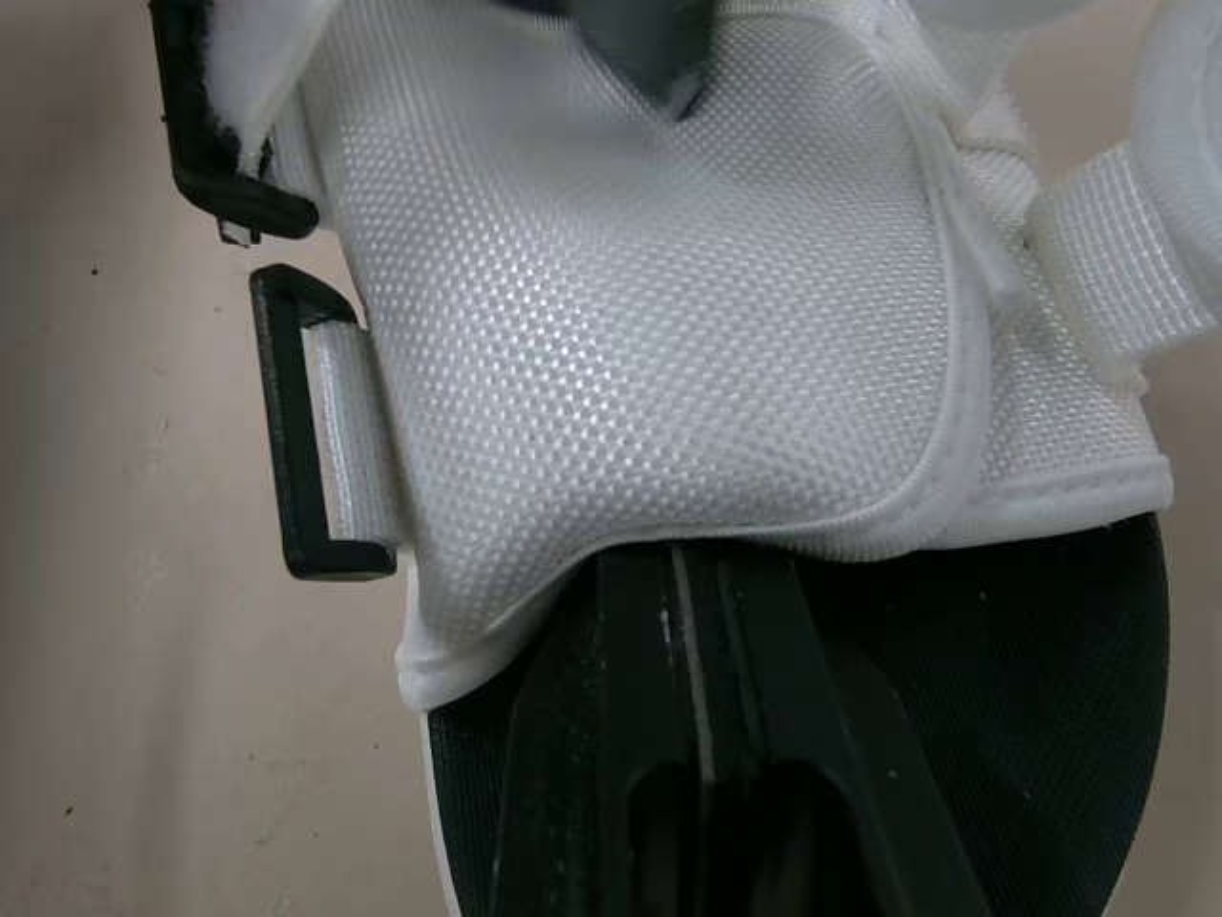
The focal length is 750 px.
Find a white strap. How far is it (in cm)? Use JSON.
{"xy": [1121, 287], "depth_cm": 8.5}
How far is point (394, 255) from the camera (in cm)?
7.9
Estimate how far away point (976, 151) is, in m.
0.099
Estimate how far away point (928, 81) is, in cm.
9.4
